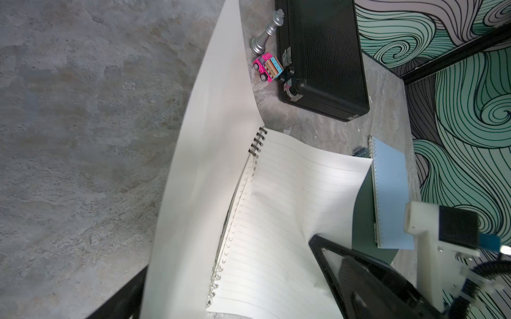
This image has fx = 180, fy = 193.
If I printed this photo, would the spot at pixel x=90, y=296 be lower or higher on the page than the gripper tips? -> Lower
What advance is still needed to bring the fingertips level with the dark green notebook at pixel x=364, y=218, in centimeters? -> 25.5
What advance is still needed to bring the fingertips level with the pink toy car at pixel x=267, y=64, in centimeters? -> 29.2
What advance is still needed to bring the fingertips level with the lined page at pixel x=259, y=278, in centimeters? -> 9.1
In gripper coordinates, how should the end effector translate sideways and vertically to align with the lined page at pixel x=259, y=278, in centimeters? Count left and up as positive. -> -1.1, -15.7
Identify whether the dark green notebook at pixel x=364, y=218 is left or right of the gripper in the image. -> right
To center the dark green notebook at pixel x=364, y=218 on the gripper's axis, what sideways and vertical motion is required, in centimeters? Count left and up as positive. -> -26.2, -20.9
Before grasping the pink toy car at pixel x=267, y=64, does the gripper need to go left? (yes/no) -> No
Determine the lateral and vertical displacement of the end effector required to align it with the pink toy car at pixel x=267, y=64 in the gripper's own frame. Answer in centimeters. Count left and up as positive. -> -2.6, 9.0
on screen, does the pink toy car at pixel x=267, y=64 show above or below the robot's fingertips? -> Above
